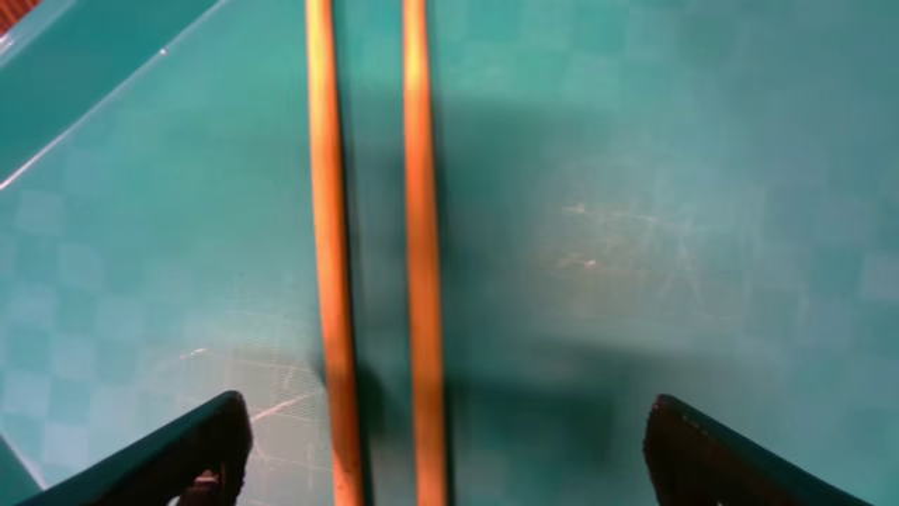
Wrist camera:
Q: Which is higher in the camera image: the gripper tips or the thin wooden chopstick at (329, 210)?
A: the thin wooden chopstick at (329, 210)
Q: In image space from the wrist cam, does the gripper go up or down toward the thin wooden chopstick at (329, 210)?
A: up
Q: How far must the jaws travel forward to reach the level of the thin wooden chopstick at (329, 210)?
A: 3.5 centimeters
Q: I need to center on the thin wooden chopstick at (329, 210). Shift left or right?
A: left
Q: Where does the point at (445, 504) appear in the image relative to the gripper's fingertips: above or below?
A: below
